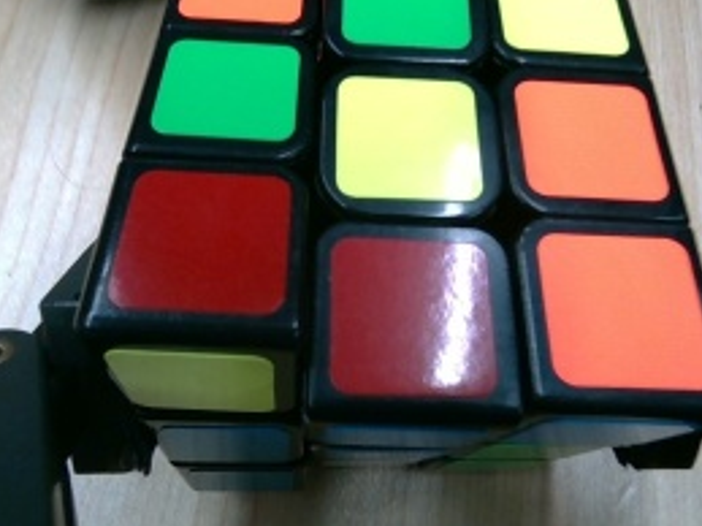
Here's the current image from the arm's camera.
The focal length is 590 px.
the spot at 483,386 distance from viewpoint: 0.05 metres
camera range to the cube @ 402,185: 0.06 metres
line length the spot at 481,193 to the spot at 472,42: 0.02 metres
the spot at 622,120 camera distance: 0.07 metres
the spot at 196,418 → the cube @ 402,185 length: 0.04 metres
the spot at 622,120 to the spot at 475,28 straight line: 0.02 metres
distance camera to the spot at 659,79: 0.14 metres
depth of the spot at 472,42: 0.08 metres
